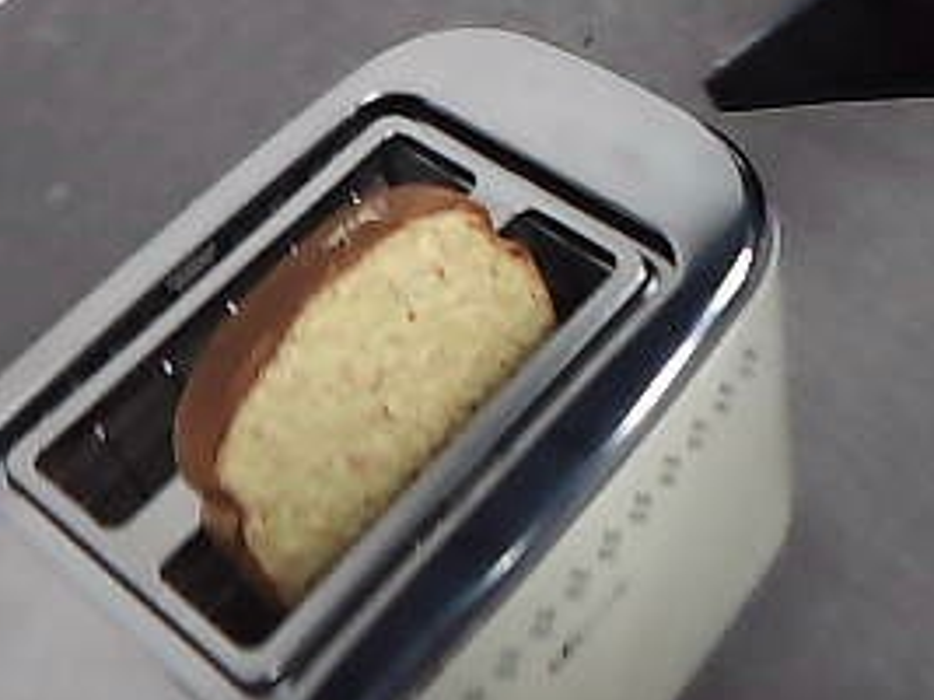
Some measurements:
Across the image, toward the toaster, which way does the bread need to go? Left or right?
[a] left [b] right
b
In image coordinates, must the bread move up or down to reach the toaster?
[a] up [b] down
b
